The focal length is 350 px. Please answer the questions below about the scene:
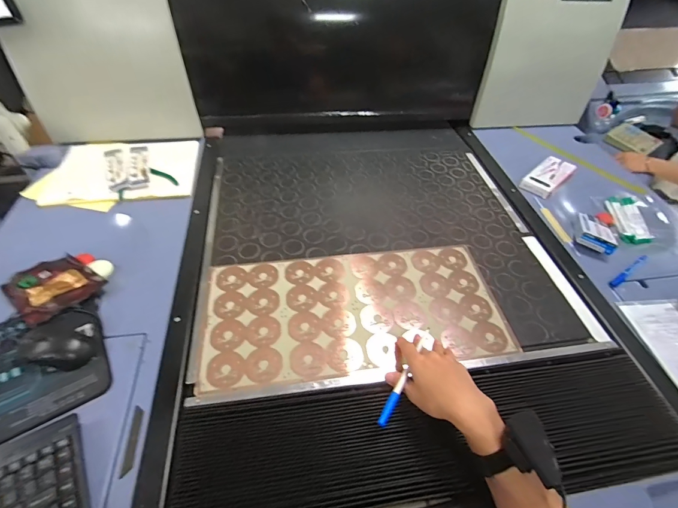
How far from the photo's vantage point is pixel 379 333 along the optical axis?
590 mm

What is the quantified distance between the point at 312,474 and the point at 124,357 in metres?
0.332

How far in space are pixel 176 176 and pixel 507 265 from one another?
2.502 ft

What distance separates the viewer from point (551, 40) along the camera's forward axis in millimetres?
1009

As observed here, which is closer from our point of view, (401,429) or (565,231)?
(401,429)

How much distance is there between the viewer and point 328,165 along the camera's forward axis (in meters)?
0.904

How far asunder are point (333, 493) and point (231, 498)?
12.8 cm

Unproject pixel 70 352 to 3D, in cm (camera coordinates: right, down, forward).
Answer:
(-39.8, 14.7, 52.0)

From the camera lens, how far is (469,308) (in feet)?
2.072

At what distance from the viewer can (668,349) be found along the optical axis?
588 mm

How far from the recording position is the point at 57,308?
57.9 cm

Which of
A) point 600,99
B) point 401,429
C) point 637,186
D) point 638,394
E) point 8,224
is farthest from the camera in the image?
point 600,99

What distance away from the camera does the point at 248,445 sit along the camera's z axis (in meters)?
0.470

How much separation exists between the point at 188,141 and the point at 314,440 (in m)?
0.827

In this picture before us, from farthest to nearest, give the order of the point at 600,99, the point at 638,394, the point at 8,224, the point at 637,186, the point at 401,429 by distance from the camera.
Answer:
the point at 600,99 > the point at 637,186 > the point at 8,224 > the point at 638,394 > the point at 401,429

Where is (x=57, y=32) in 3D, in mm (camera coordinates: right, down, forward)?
(-624, -492, 777)

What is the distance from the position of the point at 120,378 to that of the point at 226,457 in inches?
7.92

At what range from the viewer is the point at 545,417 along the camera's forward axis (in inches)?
20.44

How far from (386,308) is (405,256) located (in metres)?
0.130

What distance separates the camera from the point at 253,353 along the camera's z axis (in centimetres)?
55.6

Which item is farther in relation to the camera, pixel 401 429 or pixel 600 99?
pixel 600 99

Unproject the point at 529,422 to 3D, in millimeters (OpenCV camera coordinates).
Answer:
(210, 185, 383)

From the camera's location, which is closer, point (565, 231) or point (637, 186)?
point (565, 231)
